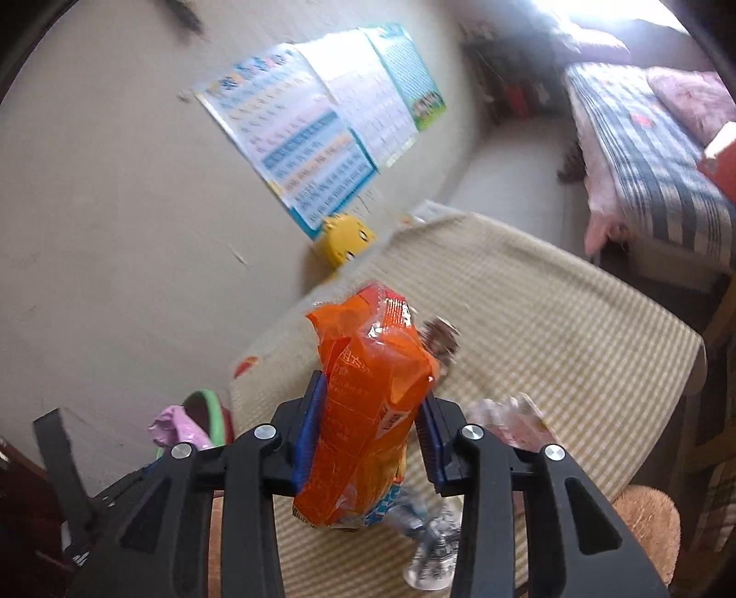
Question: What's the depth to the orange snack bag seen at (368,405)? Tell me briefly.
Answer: Roughly 9.1cm from the viewpoint.

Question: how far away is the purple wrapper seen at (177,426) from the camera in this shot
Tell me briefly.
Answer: About 22.3cm from the camera.

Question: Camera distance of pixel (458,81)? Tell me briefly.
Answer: Close to 132.1cm.

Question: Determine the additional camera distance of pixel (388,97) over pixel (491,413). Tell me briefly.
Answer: Looks like 68.0cm.

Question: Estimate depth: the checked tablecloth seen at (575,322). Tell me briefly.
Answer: Maybe 25.1cm.

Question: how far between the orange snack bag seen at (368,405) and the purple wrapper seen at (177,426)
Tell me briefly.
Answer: Roughly 25.1cm.

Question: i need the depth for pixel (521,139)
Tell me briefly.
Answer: Somewhere near 143.9cm.

